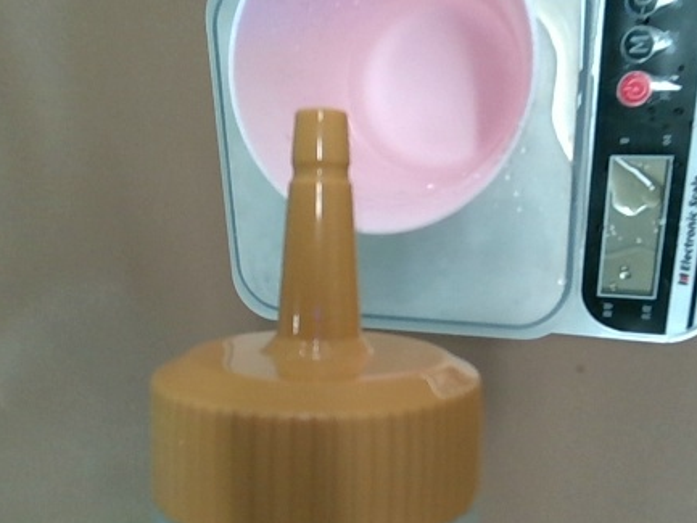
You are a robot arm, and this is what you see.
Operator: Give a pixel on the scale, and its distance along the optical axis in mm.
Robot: (540, 232), 229 mm
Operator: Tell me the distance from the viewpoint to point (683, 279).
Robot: Approx. 230 mm
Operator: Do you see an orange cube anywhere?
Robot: No
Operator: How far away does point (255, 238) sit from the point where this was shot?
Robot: Approx. 271 mm
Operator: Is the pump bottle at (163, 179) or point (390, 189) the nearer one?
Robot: I don't see the pump bottle anywhere in the frame.
